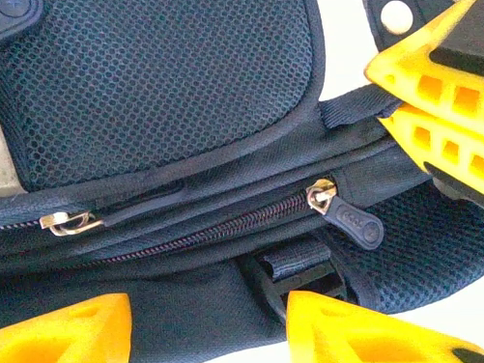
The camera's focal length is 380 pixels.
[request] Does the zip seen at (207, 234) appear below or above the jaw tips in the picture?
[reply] above
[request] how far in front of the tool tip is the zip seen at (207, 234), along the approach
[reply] 4.1cm
